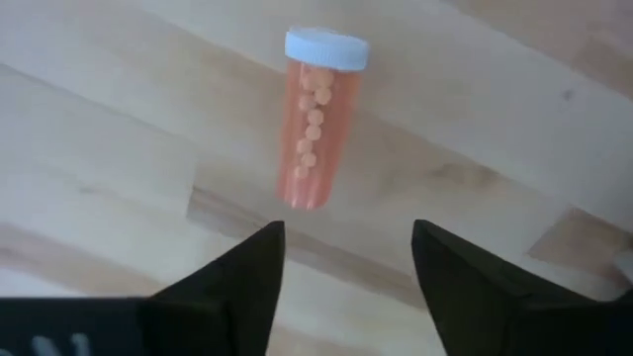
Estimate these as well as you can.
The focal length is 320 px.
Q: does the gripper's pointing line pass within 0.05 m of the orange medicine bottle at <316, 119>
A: Yes.
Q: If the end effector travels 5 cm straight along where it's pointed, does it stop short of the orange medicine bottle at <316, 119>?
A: No.
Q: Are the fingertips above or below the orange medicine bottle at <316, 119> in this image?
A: Below.
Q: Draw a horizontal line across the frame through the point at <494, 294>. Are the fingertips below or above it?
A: Above.
